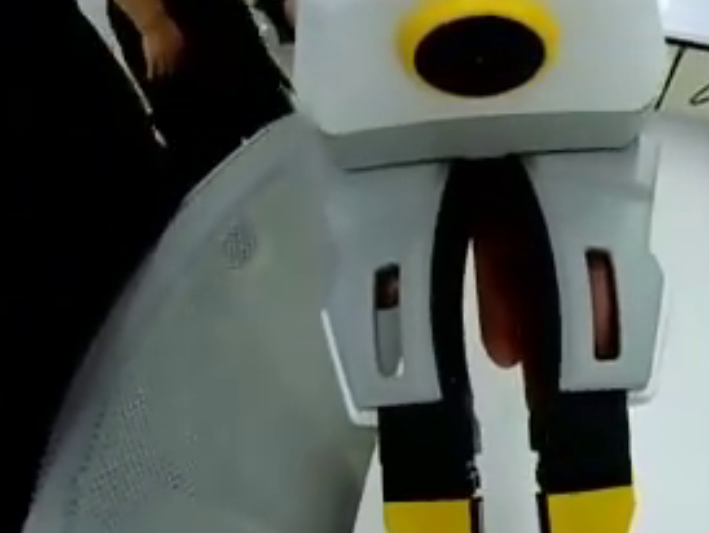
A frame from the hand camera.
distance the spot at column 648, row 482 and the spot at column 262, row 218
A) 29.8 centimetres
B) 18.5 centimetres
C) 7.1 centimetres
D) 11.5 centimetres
A) 29.8 centimetres
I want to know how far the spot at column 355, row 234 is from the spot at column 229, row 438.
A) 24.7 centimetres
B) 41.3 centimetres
A) 24.7 centimetres
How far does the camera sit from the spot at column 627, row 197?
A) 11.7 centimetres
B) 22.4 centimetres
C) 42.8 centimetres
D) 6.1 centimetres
A) 11.7 centimetres
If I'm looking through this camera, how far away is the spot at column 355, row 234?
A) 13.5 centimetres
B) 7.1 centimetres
A) 13.5 centimetres
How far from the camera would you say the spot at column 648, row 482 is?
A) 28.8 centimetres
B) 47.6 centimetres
A) 28.8 centimetres
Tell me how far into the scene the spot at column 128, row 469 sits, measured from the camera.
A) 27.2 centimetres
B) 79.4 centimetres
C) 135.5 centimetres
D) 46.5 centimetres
A) 27.2 centimetres
